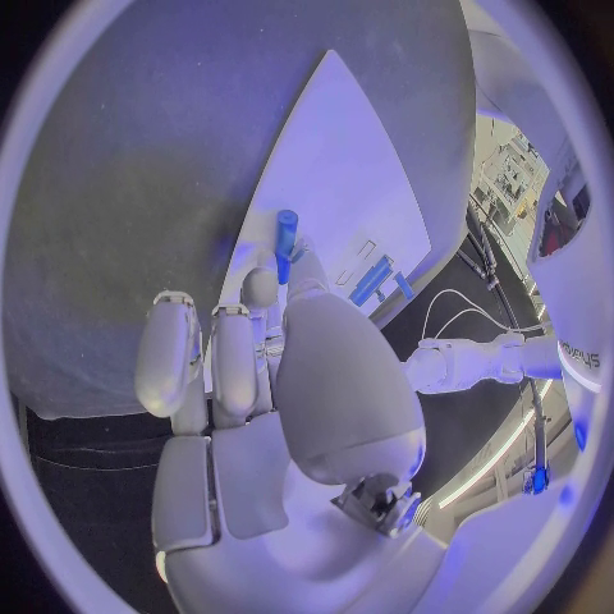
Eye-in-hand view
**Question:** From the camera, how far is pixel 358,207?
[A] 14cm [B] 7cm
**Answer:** A

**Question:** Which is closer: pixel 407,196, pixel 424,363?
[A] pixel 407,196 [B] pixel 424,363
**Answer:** A

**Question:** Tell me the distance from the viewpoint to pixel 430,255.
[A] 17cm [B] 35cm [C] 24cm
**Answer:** B

